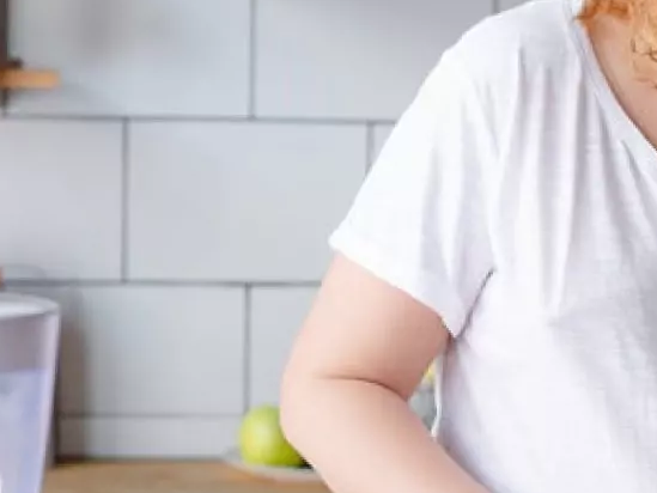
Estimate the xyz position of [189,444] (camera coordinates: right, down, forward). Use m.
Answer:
(-0.17, 0.24, 2.67)

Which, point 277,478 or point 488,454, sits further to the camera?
point 277,478

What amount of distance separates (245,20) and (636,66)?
1.25 metres

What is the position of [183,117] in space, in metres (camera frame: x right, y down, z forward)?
(-0.18, -0.16, 2.64)

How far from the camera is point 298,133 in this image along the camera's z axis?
265 cm

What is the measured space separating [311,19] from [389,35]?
98mm

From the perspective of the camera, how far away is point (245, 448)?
2.56 m

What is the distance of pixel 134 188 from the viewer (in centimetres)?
264

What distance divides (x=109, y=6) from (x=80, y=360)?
0.43 meters

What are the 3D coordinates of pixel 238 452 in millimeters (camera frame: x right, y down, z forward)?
(-108, 248, 2599)

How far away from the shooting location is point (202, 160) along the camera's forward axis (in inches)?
104

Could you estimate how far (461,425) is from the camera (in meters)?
1.43

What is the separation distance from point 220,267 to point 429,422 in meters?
0.40

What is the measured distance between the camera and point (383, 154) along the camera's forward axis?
1.43 m

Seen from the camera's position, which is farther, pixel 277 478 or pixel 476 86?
pixel 277 478

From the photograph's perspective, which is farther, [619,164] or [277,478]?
[277,478]

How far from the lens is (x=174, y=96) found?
2633 millimetres

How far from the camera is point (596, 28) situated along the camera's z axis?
1454 mm

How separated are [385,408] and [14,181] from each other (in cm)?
136

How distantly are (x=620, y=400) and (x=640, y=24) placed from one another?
0.24 m

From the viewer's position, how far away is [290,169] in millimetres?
2654
